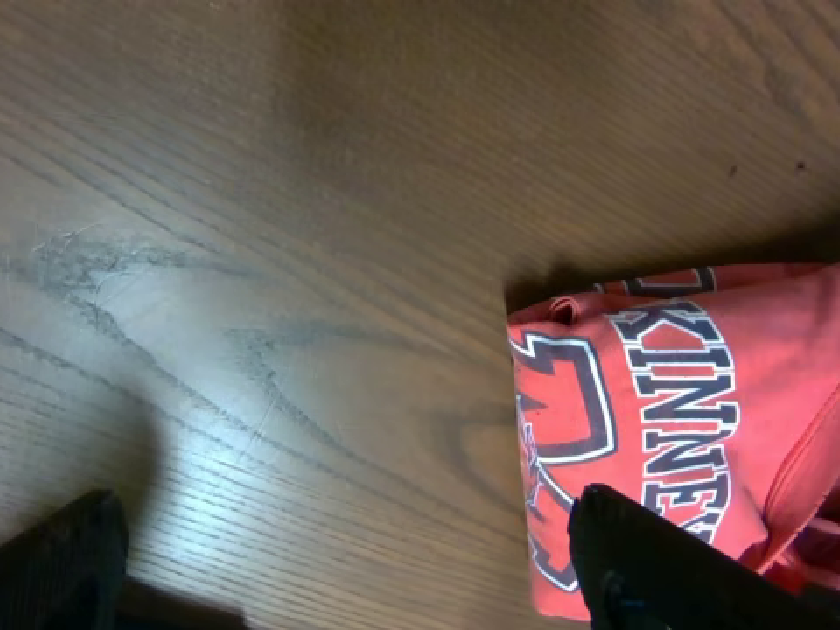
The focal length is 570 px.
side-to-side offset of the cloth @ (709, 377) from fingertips right by 6.0 inches
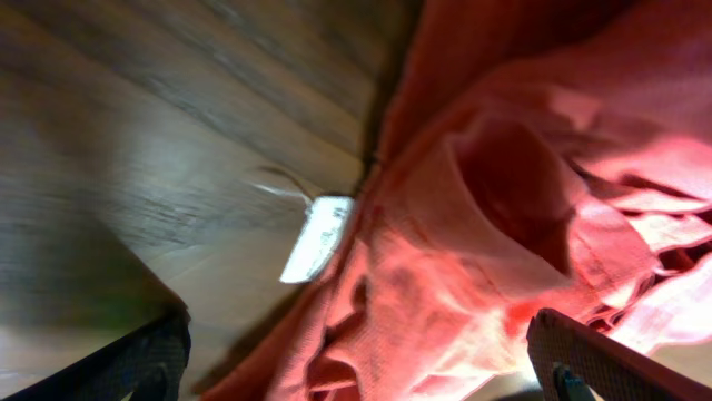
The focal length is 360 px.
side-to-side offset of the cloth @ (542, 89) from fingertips right by 1.4 inches
